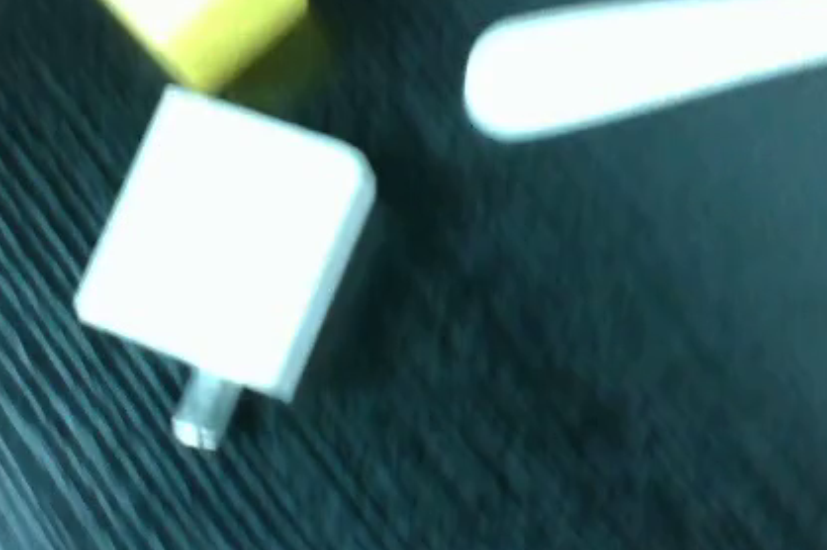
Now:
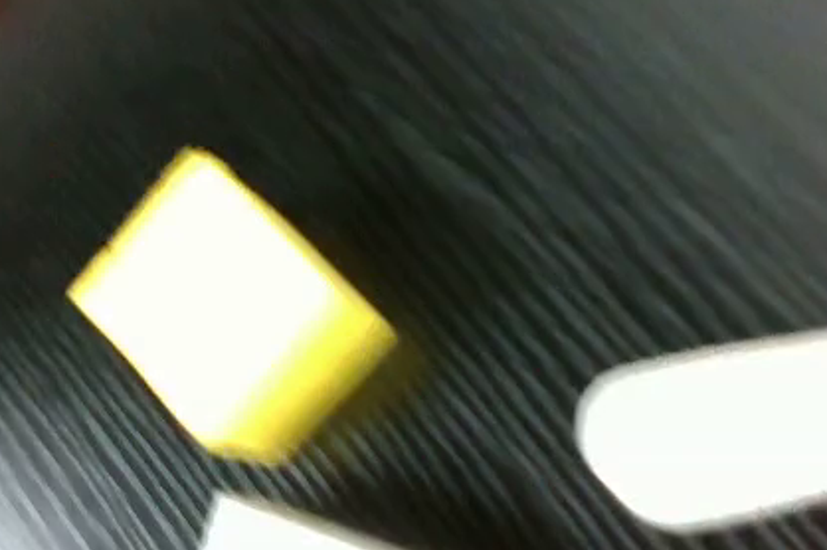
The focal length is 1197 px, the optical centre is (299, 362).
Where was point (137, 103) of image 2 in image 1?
out of view
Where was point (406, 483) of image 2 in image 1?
[318, 121]
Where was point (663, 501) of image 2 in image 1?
[526, 130]
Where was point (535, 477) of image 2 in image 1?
[425, 114]
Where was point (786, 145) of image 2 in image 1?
out of view
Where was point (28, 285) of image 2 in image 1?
out of view
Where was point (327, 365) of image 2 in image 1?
[258, 4]
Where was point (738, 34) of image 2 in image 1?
out of view
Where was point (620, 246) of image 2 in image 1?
out of view
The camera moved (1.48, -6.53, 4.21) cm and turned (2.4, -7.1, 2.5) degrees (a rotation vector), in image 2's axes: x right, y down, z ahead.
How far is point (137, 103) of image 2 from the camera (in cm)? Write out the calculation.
Same point in image 1: out of view, so can't triangulate
Estimated depth ~ 25.6 cm
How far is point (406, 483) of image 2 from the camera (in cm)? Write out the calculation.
Same point in image 1: (318, 121)
Lens distortion: small
With the camera's turn undone = (318, 121) rotated by (-2.4, 7.1, -2.5) degrees = (457, 167)
Shift in y = 167 - 483 = -316 px
Pixels from centre = 167 - 362 = -195 px
Depth = (focal length * move down - pixels from centre * move ahead) / shift = (1197 * (-6.53) - (-195) * 4.21) / (-316) = (-7816.41 - (-820.95)) / (-316) = -6995.46 / (-316) = 22.1 cm
